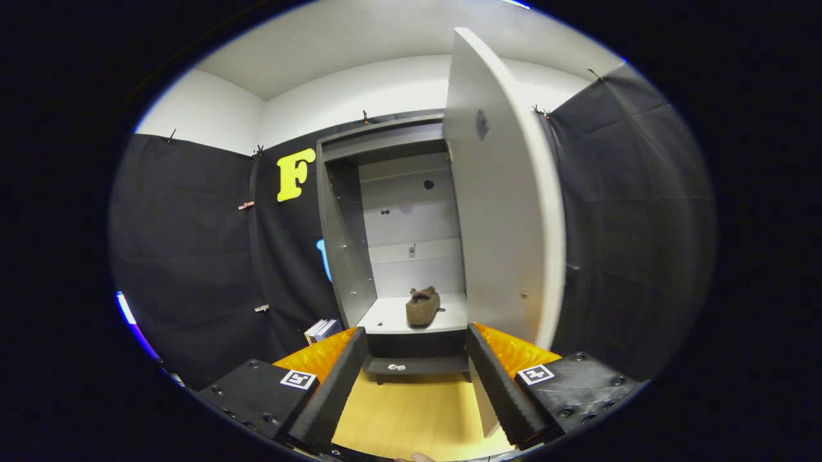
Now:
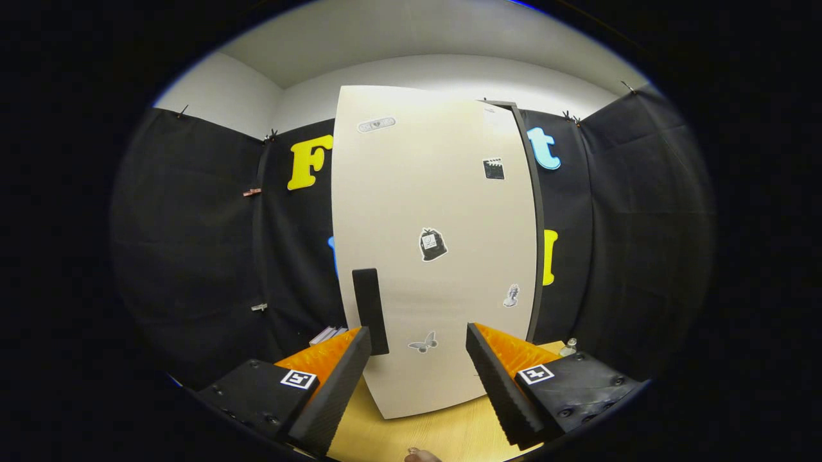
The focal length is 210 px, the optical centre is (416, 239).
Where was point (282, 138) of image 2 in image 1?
[269, 153]
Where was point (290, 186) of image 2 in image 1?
[279, 198]
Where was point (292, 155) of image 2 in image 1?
[279, 169]
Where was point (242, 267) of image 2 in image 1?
[244, 272]
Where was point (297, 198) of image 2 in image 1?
[287, 208]
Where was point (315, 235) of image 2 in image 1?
[306, 240]
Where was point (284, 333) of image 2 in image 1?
[284, 330]
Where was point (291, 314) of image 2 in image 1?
[290, 312]
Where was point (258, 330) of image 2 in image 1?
[261, 329]
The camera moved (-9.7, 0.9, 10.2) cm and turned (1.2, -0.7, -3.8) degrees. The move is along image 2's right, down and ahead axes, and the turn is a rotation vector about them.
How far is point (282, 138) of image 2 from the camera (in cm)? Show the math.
Same point in image 1: (269, 153)
Lens distortion: too large to triangulate
Estimated depth ≈ 81.4 cm
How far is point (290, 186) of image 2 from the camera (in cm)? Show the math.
Same point in image 1: (279, 198)
Lens distortion: too large to triangulate
Estimated depth ≈ 82.8 cm
